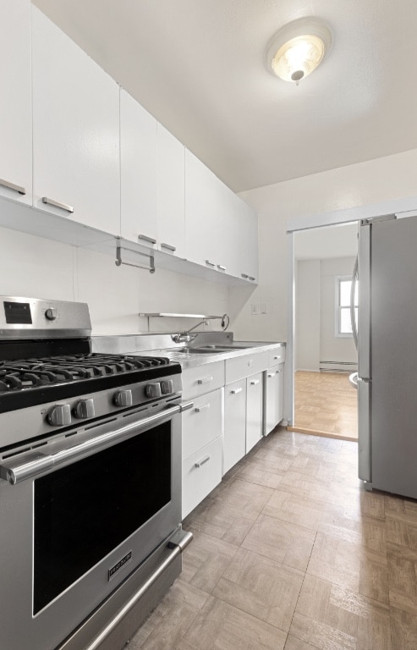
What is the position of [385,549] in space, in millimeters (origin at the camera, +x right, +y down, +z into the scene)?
(796, 1011, 1353)

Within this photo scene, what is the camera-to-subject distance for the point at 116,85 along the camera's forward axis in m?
1.42

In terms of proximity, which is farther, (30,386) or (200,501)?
(200,501)

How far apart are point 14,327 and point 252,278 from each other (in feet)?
7.06

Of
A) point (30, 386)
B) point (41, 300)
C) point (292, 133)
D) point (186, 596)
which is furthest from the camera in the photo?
point (292, 133)

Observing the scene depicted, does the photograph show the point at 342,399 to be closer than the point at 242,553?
No

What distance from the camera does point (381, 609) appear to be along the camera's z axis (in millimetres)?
1057

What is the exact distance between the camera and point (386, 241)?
1815mm

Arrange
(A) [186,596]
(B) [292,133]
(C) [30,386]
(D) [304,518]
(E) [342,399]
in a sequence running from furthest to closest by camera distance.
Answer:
(E) [342,399] → (B) [292,133] → (D) [304,518] → (A) [186,596] → (C) [30,386]

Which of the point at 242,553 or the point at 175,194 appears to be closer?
the point at 242,553

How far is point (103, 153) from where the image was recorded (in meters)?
1.35

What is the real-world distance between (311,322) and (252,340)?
3.67 meters

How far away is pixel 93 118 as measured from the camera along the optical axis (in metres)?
1.31

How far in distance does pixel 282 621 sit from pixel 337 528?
63 centimetres

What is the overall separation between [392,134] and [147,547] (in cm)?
294

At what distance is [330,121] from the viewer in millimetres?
2090

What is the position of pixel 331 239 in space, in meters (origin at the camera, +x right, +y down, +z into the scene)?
(1.97, -1.38, 4.82)

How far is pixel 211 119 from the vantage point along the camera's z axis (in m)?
2.04

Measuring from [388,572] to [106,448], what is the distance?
126 cm

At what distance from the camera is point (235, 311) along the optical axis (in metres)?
3.21

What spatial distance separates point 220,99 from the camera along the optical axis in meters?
1.87

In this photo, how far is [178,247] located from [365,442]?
1.67 metres

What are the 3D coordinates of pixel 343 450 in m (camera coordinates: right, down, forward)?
(1.09, 1.01, 2.41)
